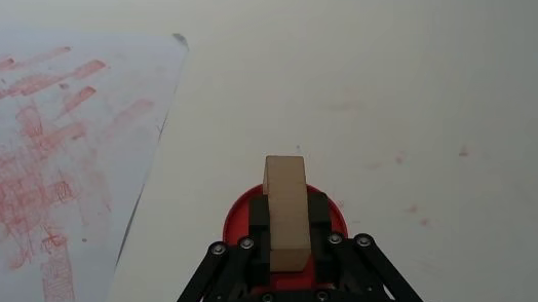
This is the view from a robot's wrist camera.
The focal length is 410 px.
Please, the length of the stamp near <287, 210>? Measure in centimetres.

approximately 5 centimetres

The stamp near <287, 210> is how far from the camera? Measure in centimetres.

approximately 16 centimetres

